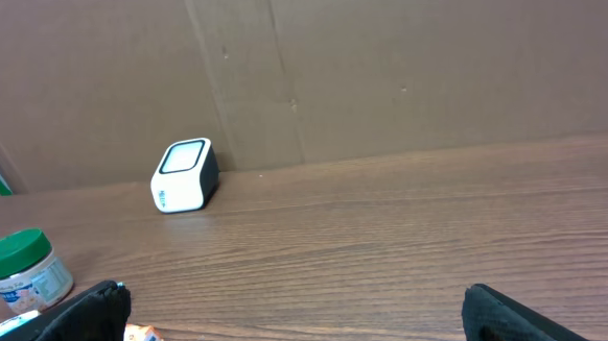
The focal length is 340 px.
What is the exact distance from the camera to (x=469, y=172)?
0.50 m

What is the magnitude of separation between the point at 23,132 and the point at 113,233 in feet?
1.53

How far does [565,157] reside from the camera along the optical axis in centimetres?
48.2

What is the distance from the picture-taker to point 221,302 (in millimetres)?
357

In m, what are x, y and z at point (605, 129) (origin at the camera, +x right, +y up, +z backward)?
(0.473, 0.064, -0.531)

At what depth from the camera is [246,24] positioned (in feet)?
1.86

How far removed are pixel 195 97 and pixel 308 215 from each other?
0.34 metres

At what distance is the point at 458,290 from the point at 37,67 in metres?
0.86

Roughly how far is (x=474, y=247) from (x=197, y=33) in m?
0.54

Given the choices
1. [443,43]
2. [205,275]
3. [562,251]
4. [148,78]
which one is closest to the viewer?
[562,251]

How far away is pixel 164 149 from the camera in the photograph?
2.363 feet

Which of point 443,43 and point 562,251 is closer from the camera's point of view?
point 562,251

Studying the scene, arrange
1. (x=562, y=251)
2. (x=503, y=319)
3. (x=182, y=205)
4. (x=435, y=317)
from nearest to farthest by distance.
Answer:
(x=503, y=319), (x=435, y=317), (x=562, y=251), (x=182, y=205)

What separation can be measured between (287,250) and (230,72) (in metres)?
0.35

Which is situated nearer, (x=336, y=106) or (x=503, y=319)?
(x=503, y=319)

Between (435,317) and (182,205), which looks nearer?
(435,317)

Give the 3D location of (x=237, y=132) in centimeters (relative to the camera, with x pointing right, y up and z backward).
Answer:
(-12.9, 7.3, -66.3)

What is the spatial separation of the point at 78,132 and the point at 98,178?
0.382 feet

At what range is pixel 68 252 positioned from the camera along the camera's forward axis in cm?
52.4

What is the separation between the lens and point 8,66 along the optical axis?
0.71 metres

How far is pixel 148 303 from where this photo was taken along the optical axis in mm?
379

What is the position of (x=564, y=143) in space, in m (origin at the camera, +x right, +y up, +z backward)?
(0.404, 0.042, -0.524)

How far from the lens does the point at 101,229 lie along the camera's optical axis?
1.892 feet
